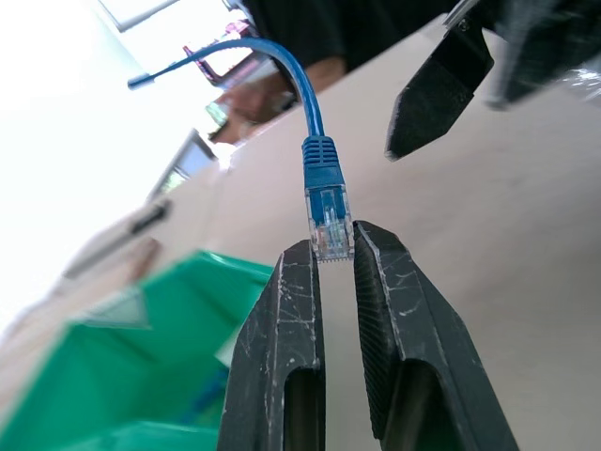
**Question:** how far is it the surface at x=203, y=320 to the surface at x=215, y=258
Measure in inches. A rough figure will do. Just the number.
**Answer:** 2

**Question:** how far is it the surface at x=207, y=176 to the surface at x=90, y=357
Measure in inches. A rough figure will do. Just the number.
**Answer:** 16

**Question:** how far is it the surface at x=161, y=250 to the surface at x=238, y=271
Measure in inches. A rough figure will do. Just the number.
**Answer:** 12

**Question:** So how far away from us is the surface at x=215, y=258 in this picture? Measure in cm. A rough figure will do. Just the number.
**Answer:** 23

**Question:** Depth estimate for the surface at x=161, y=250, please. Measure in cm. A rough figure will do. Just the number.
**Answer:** 51

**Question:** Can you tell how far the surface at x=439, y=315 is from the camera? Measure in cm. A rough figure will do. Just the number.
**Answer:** 6

